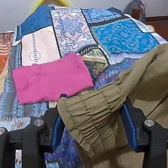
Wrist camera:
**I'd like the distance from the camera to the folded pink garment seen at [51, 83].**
About 44.7 centimetres from the camera.

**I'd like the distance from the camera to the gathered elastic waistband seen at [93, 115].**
About 11.4 centimetres from the camera.

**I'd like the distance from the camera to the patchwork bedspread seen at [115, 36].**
About 53.3 centimetres from the camera.

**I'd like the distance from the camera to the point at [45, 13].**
About 61.9 centimetres from the camera.

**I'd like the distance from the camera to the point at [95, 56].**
About 46.5 centimetres from the camera.

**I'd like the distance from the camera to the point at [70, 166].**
About 24.0 centimetres from the camera.

